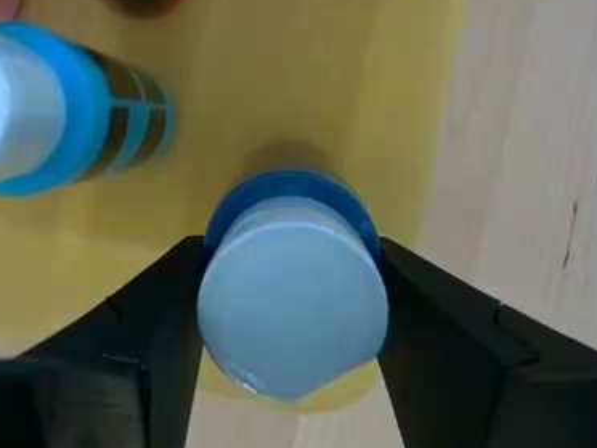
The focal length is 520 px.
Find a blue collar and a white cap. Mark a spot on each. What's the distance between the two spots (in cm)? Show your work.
Blue collar: pixel (291, 183), depth ≈ 9.5 cm
White cap: pixel (294, 296), depth ≈ 7.2 cm
Difference in the image plane ≈ 1.5 cm
Depth difference = 9.5 - 7.2 = 2.3 cm
Distance = √(difference in the image plane² + depth difference²) = √(1.5² + 2.3²) = 2.7 cm
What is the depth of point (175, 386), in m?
0.074
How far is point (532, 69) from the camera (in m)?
0.159
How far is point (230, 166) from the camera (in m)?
0.170
